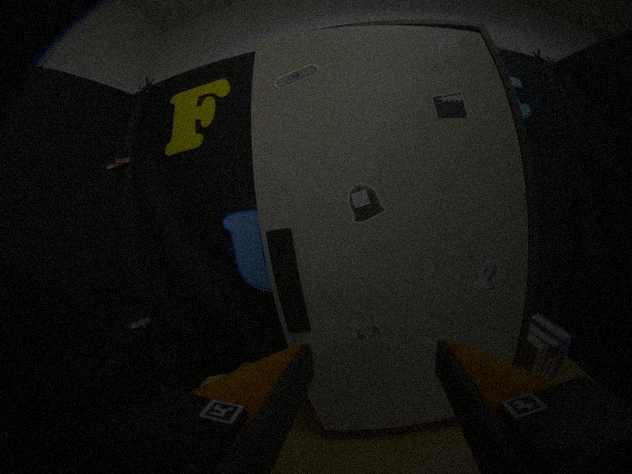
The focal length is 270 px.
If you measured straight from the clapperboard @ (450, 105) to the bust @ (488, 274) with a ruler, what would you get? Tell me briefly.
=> Close to 26.5 centimetres.
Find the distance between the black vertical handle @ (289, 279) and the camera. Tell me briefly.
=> Roughly 34.1 centimetres from the viewpoint.
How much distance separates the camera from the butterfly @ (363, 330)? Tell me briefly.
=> Looks like 33.5 centimetres.
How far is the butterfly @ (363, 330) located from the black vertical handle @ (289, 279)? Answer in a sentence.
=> I get 12.5 centimetres.
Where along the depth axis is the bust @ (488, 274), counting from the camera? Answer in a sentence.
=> It's about 29.6 centimetres away.
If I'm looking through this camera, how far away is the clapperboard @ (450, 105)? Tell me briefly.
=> 27.7 centimetres or so.
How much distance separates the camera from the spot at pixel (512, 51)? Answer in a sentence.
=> The spot at pixel (512, 51) sits about 62.1 centimetres away.
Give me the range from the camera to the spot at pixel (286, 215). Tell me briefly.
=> Depth: 33.2 centimetres.
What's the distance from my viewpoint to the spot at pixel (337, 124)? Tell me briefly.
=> About 30.7 centimetres from the camera.
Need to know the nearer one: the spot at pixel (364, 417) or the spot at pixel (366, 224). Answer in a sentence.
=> I'd say the spot at pixel (366, 224).
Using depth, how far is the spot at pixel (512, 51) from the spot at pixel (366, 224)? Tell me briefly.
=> Close to 117.8 centimetres.
